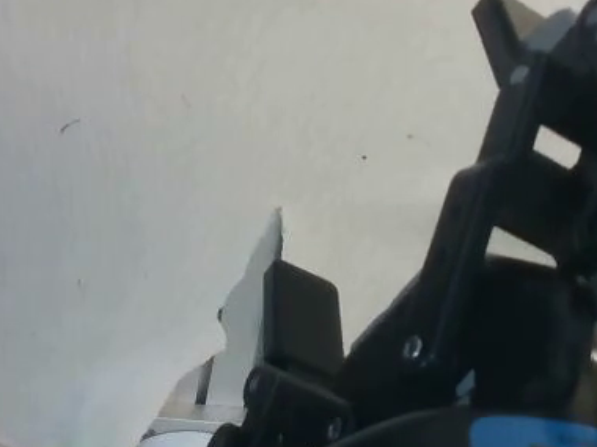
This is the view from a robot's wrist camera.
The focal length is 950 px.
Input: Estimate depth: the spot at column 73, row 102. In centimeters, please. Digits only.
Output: 62.1
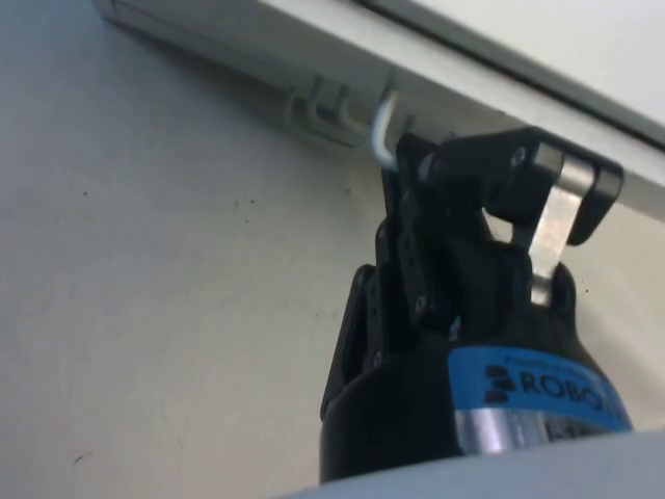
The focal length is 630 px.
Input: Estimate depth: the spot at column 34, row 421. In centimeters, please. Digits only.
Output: 52.0
